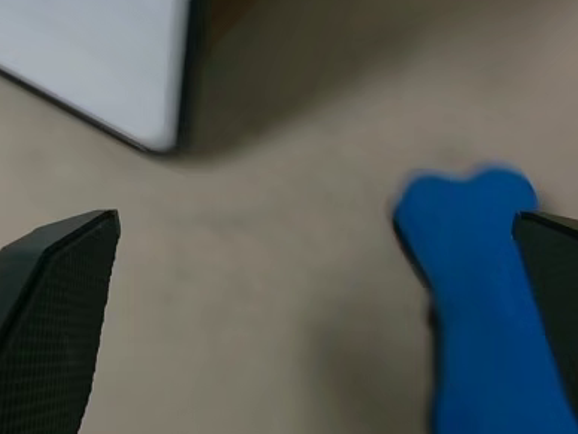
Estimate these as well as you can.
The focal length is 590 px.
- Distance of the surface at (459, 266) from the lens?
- 0.157 m
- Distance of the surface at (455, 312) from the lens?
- 0.153 m
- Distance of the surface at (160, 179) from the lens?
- 0.172 m
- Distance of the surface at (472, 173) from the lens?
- 0.168 m
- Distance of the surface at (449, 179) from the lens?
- 0.165 m
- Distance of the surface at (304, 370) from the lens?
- 0.152 m
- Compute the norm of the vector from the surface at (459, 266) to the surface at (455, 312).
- 0.012 m
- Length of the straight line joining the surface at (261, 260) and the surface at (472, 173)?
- 0.064 m
